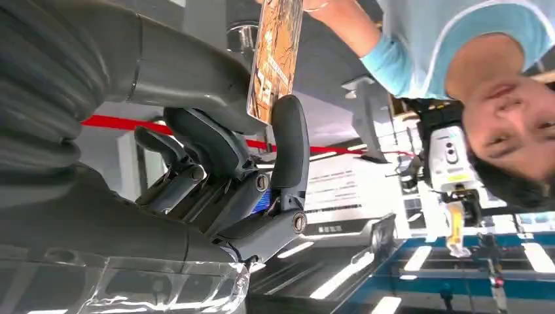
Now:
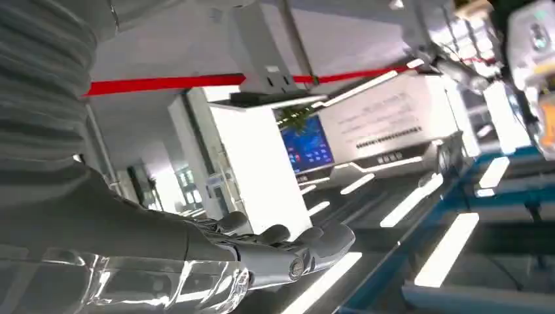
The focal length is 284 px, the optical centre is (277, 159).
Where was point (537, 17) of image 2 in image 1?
[451, 138]
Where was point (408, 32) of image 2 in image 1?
[357, 121]
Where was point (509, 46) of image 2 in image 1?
[430, 155]
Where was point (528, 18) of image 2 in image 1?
[444, 137]
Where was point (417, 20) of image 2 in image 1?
[366, 112]
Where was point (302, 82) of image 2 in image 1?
[255, 147]
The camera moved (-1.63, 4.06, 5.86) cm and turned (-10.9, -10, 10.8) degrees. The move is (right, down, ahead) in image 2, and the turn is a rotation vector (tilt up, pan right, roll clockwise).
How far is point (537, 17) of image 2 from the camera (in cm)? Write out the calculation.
Match in image 1: (451, 138)
Lens distortion: small
Corrected for the turn = (451, 138) rotated by (10.9, 10, -10.8) degrees = (525, 31)
Shift in y = 31 - 17 = 14 px
Pixels from centre = 31 - 159 = -128 px
Depth = (focal length × move down - pixels from centre × move ahead) / shift = (284 × 4.06 - (-128) × 5.86) / 14 = (1153.04 - (-750.08)) / 14 = 1903.12 / 14 = 135.9 cm
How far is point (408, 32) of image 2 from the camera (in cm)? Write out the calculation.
Match in image 1: (357, 121)
Lens distortion: small
Corrected for the turn = (357, 121) rotated by (10.9, 10, -10.8) degrees = (404, 38)
Shift in y = 38 - 32 = 6 px, too small to triangulate
Estimated depth ≈ 296.8 cm
